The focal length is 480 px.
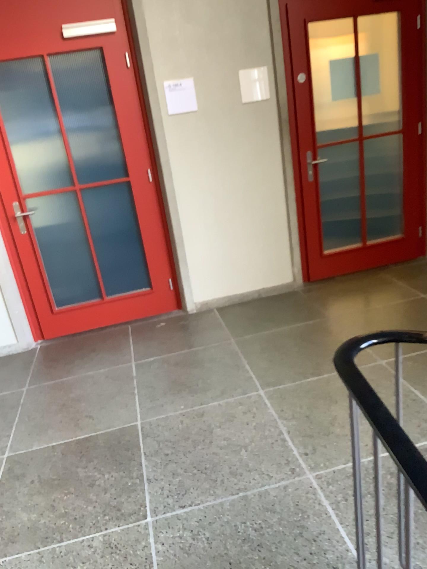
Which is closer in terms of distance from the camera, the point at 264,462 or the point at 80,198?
the point at 264,462

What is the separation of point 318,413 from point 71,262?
7.07 feet

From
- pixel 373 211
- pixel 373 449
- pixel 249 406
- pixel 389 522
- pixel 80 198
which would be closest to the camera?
pixel 373 449

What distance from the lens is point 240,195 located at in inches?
144

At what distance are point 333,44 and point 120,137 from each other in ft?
5.65

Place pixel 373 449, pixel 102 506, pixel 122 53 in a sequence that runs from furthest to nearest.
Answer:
pixel 122 53 → pixel 102 506 → pixel 373 449

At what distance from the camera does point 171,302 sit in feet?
12.7

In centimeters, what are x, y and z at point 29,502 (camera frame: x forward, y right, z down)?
(211, -82, 97)

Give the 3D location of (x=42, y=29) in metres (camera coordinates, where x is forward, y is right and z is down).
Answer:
(3.11, -1.12, -1.65)

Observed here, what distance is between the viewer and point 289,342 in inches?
124

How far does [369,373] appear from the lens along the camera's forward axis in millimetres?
2586

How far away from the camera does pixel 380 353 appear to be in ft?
8.89

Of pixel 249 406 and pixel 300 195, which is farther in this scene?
pixel 300 195

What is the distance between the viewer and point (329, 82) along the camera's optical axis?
3641 mm

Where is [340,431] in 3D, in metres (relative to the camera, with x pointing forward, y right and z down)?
(2.26, 0.59, 0.70)

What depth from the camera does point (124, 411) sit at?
2.66 m

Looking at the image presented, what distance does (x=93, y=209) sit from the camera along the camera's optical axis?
3.54 meters

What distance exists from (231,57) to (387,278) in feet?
6.96

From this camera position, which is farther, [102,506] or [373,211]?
[373,211]

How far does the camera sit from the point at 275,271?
12.9 ft

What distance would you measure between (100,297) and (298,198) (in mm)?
1743

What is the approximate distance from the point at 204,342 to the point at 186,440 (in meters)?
1.02

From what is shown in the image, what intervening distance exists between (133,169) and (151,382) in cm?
157
